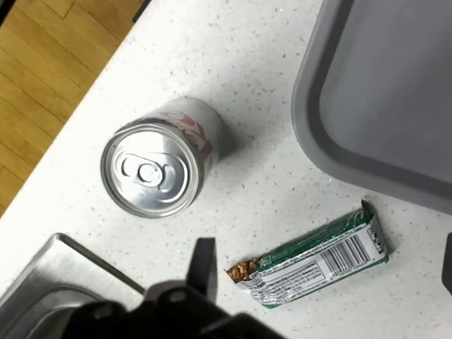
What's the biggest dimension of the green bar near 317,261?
12.0 centimeters
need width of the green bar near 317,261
4.5 centimeters
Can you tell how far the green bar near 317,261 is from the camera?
33.0 centimeters
